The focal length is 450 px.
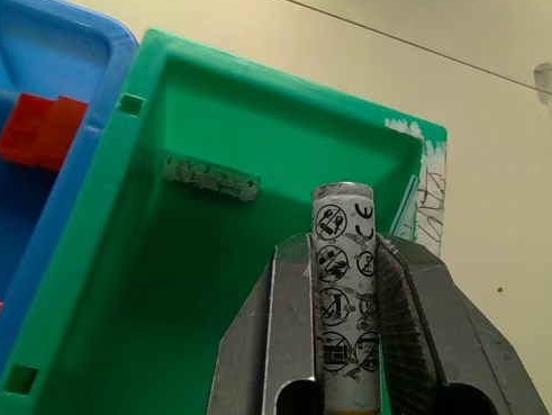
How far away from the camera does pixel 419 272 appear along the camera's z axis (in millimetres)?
76

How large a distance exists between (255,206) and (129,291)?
0.07m

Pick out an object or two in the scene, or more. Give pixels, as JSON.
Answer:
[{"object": "green bin", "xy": [197, 321]}]

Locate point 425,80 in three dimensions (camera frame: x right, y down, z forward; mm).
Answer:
(101, -86, 301)

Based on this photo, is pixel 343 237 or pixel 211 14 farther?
pixel 211 14

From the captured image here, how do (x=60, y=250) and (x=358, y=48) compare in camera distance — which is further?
(x=358, y=48)

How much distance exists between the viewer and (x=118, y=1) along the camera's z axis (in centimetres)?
24.7

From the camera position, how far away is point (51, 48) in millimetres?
172

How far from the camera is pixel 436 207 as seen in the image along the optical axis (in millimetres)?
168

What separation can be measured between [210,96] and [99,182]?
0.06 m

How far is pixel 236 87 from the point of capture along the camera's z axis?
0.533 feet

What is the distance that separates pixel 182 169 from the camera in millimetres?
205

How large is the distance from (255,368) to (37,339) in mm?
78

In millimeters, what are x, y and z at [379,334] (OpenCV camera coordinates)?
(21, 25, 88)

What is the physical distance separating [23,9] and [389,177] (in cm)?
15.4

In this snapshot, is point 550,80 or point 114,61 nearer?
point 114,61

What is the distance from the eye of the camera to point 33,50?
175 millimetres

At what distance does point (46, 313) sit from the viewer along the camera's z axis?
0.11 meters
